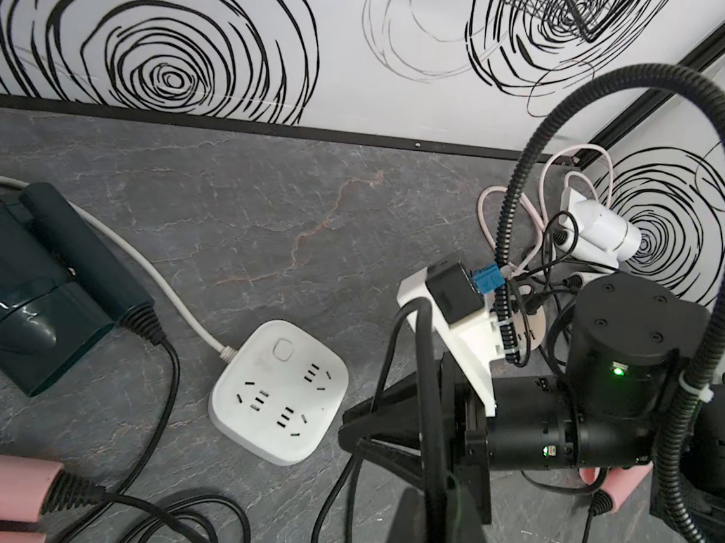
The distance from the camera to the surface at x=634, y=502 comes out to 52 cm.
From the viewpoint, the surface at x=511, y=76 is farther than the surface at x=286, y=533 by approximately 24 cm.
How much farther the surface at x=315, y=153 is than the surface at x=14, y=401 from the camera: 20 cm.
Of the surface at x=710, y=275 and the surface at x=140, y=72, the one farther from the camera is the surface at x=710, y=275.
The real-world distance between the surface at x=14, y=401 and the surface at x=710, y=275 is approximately 92 cm.
